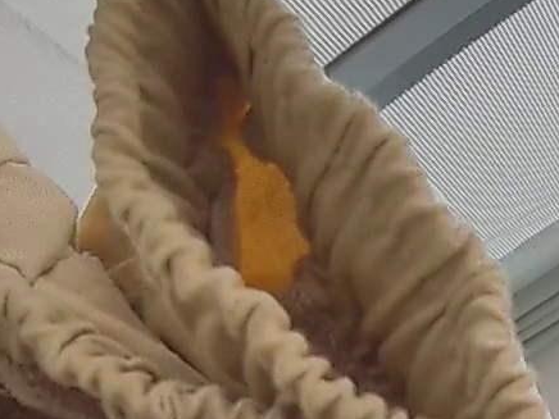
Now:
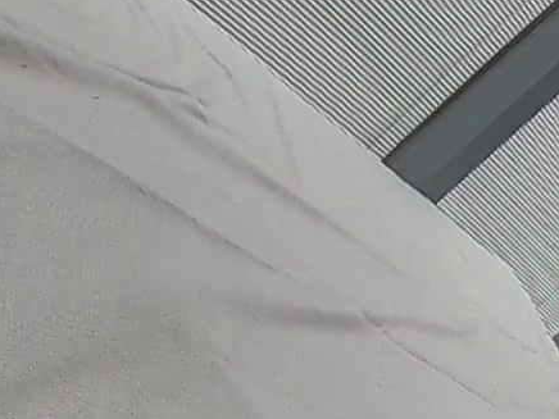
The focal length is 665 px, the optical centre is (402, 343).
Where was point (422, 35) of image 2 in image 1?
out of view
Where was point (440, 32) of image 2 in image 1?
out of view
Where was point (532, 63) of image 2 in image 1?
out of view
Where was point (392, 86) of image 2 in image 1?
out of view
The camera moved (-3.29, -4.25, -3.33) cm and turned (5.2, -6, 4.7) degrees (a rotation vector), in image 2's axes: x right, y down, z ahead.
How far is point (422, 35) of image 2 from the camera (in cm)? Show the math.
In image 1: out of view, so can't triangulate
Depth ≈ 128.3 cm
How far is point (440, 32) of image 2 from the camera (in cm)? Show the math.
In image 1: out of view, so can't triangulate
Depth ≈ 129.5 cm
